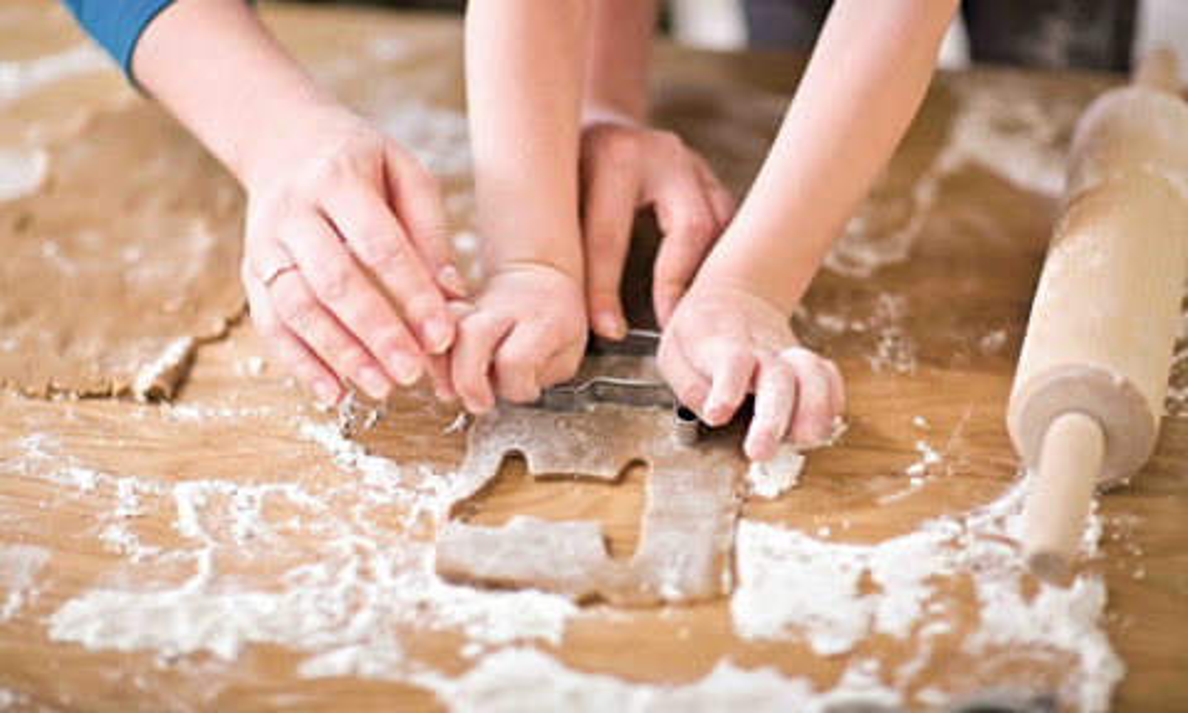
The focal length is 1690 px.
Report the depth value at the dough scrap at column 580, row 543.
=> About 0.660 meters
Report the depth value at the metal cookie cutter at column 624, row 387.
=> About 0.728 meters
